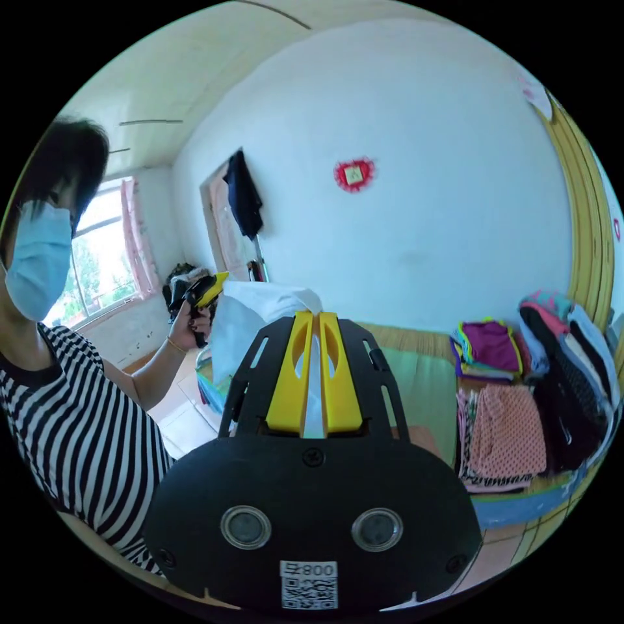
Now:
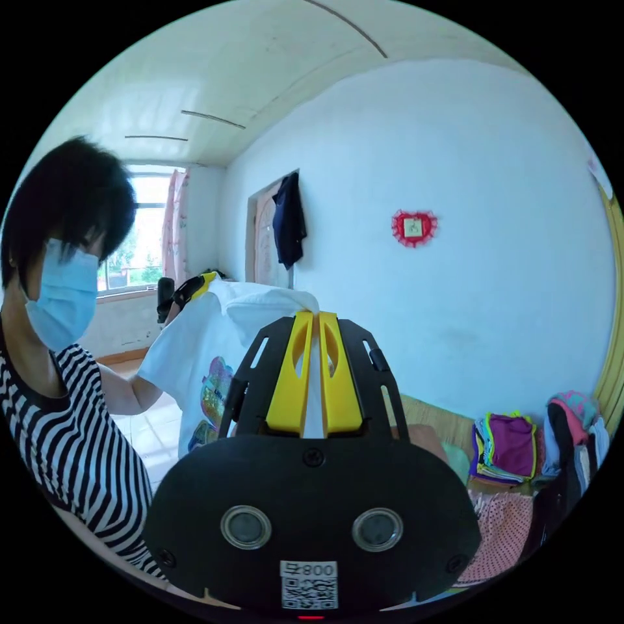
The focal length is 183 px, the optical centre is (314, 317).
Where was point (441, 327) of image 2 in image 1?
[397, 254]
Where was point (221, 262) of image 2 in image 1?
[188, 254]
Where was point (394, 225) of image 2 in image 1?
[337, 176]
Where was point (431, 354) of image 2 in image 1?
[395, 280]
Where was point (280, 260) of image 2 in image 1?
[244, 234]
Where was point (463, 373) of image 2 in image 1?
[428, 290]
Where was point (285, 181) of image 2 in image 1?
[232, 161]
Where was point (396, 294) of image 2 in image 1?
[352, 235]
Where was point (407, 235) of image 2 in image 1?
[350, 183]
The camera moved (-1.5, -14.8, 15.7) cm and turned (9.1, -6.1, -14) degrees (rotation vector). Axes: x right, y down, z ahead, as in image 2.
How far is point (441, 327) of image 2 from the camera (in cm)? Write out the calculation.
Match in image 1: (397, 254)
Lens distortion: too large to triangulate
Estimated depth ≈ 95.5 cm
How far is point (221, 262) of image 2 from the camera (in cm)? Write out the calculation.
Match in image 1: (188, 254)
Lens distortion: too large to triangulate
Estimated depth ≈ 297.8 cm
